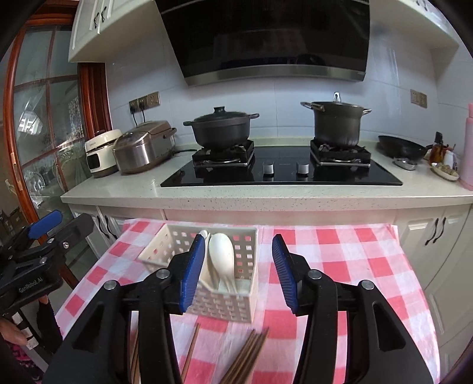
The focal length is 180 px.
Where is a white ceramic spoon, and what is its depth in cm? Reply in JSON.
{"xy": [220, 247], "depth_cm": 24.6}
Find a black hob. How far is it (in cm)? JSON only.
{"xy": [286, 160], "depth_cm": 65.7}
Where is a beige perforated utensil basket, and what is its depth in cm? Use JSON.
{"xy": [174, 239], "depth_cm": 28.4}
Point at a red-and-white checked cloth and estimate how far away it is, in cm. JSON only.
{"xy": [352, 253], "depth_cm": 34.5}
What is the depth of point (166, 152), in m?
0.86
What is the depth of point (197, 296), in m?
0.22
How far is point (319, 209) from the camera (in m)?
0.42
